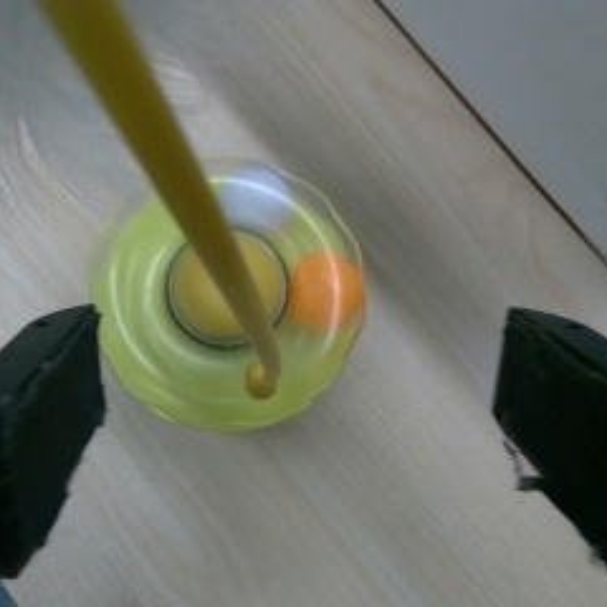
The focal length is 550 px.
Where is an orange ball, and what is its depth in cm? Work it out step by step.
Location: (327, 302)
Edge pixels: (327, 254), (327, 330)
Size in pixels = 330 - 254 = 76 px
Physical size ≈ 2.3 cm
Depth = focal length * physical size / size in pixels = 550 * 2.3 / 76 = 16.6 cm
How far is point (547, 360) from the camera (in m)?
0.084
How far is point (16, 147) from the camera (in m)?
0.228
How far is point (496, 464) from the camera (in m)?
0.212
